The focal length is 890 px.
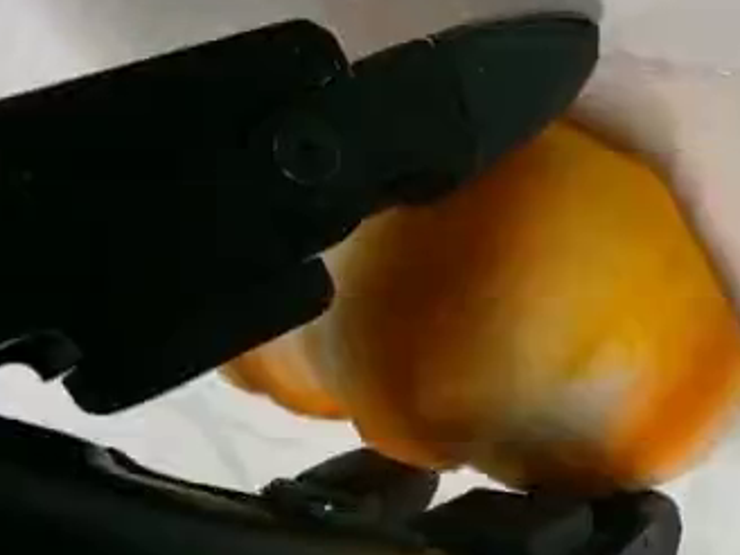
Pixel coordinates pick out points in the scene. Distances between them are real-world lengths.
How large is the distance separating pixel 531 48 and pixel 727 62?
33 millimetres

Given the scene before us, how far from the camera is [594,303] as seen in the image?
110 millimetres

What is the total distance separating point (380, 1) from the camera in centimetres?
13.3

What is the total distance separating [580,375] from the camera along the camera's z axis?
0.111 meters

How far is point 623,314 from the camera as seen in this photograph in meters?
0.111

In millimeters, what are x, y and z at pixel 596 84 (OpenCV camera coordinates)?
(32, -27, 126)

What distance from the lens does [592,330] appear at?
0.361 feet

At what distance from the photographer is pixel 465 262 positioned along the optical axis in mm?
110

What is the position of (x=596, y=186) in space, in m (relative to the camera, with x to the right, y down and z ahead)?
(0.029, -0.012, 0.113)

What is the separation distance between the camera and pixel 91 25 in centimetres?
16.8

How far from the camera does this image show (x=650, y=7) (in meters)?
0.113

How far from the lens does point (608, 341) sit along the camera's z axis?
4.36 inches

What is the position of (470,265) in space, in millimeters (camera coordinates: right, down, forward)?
(13, -1, 110)
